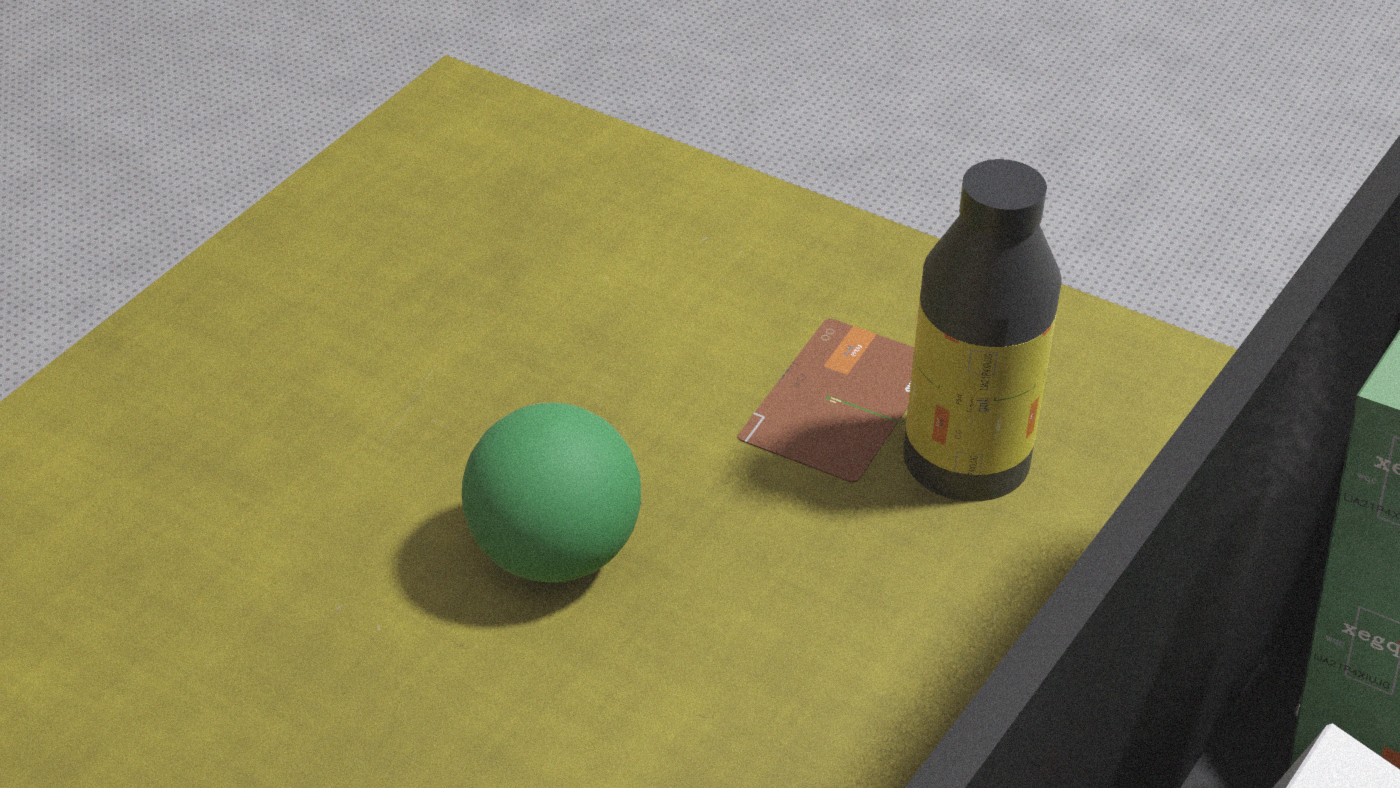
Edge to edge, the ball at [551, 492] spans 2.5 inches.
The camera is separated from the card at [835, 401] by 33.0 inches.
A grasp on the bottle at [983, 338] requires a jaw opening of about 2.0 inches.
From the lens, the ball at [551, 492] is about 28.3 inches away.
